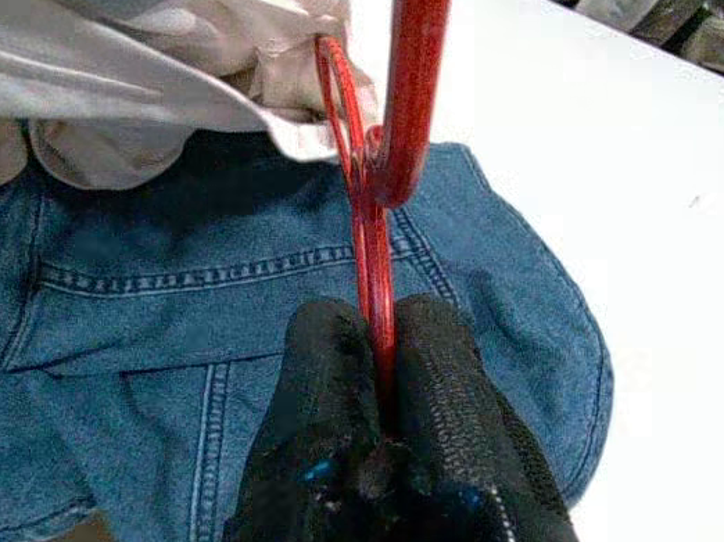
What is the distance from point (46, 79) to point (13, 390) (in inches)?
5.17

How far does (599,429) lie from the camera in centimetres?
27.8

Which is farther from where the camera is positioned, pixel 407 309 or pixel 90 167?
pixel 90 167

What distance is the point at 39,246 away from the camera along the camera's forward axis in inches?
9.77

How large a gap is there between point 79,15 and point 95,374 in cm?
14.4

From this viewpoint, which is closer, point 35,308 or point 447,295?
point 35,308

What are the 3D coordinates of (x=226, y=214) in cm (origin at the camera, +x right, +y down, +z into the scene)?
(-7.0, -3.0, 28.6)

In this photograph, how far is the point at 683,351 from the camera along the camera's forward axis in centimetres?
32.9

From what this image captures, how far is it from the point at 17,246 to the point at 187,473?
0.130 m

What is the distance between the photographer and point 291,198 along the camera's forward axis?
301mm

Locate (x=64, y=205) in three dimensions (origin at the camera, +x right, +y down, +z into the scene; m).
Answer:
(-0.145, -0.032, 0.262)

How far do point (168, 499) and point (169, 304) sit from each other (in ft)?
0.285

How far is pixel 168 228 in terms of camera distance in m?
0.275

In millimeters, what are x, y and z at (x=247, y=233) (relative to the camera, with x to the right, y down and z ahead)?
(-58, -19, 282)

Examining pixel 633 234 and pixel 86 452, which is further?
pixel 633 234

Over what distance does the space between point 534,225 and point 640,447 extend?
0.526 ft

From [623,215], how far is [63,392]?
382mm

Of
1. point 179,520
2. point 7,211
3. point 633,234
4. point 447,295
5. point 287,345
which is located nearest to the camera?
point 287,345

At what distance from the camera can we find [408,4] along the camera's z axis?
5.2 cm

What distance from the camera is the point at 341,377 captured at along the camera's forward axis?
0.230 feet

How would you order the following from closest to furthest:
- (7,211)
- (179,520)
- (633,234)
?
(179,520) < (7,211) < (633,234)

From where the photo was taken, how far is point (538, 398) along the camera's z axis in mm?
279

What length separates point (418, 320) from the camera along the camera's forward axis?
85 mm
